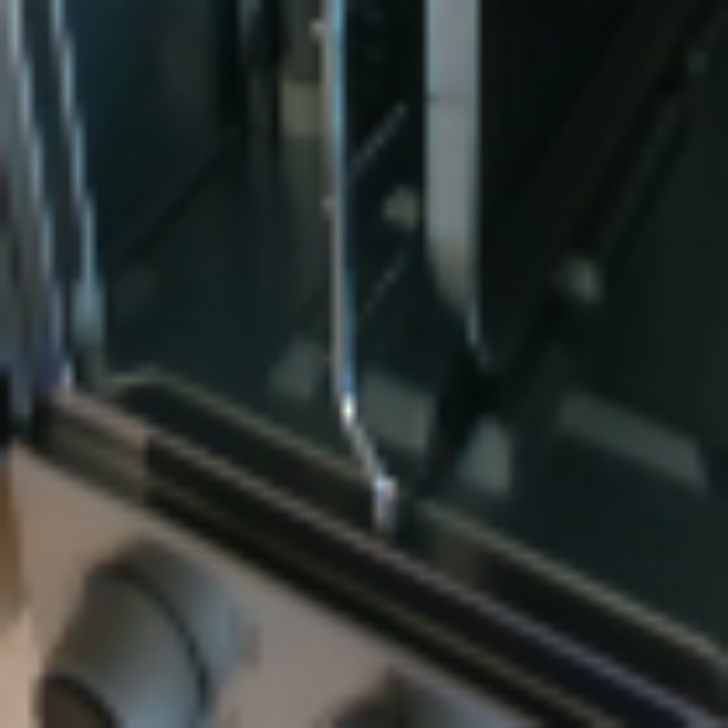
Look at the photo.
(1) What's the distance from my viewpoint to the oven at column 535, row 223?
Solution: 299 mm
(2) How far back from the lens is the point at column 161, row 598?
Solution: 287 mm
(3) Which object lies further away from the lens, the point at column 296, row 265 or the point at column 462, row 275?
Solution: the point at column 296, row 265
(4) Is the point at column 691, row 317 nearer than 140 mm to the camera or not?
Solution: no
(5) Measure how far the oven at column 535, row 223 and the point at column 88, row 109 are from each other.
Solution: 104 mm
(6) Work out which of the point at column 119, row 400 and the point at column 192, row 150 is closer to the camera.
Solution: the point at column 119, row 400
(7) Could you estimate how far the point at column 88, row 109 is from the camera?
Solution: 292 mm
